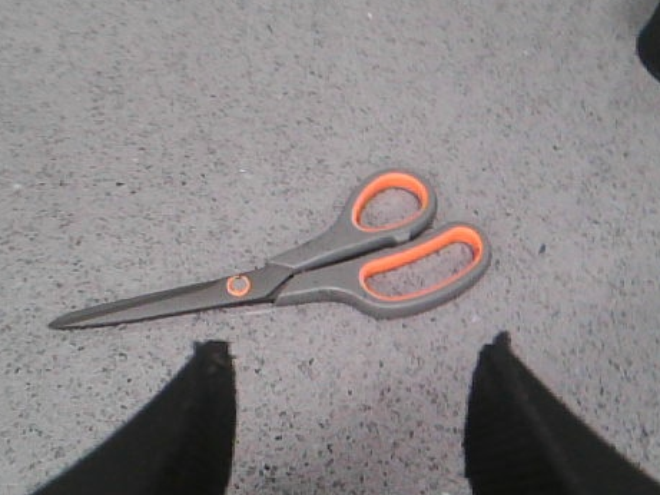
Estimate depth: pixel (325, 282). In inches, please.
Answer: It's 12.7 in away.
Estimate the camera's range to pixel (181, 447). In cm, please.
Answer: Looks like 8.4 cm.
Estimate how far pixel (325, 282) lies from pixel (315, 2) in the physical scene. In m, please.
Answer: 0.205 m or so.
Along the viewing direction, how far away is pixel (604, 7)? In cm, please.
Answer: Looks like 44.8 cm.
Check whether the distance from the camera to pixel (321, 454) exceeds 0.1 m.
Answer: Yes.
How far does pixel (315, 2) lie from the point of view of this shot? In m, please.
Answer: Somewhere near 0.436 m.
